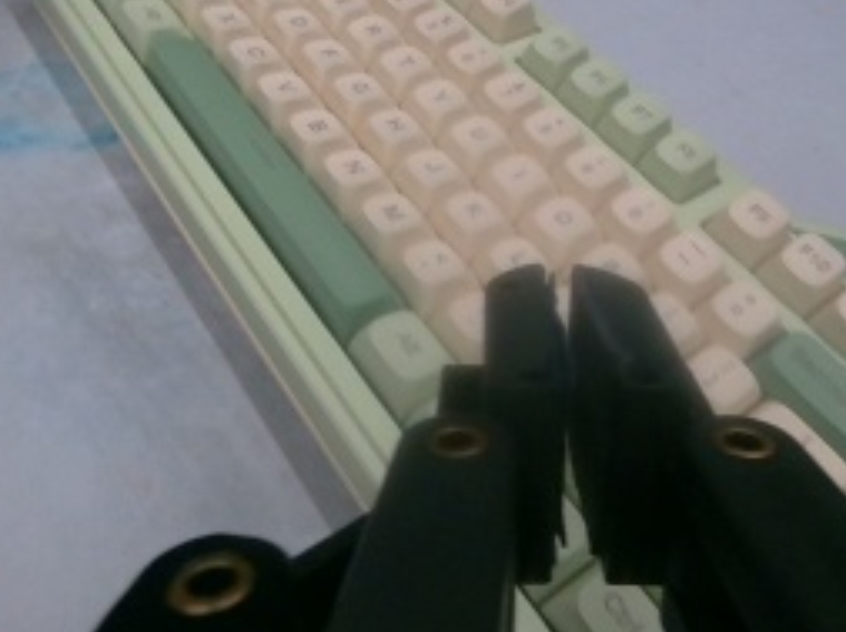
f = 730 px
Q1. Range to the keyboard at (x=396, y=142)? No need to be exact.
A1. 20 centimeters

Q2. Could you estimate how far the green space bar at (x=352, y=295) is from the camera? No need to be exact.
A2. 17 centimeters

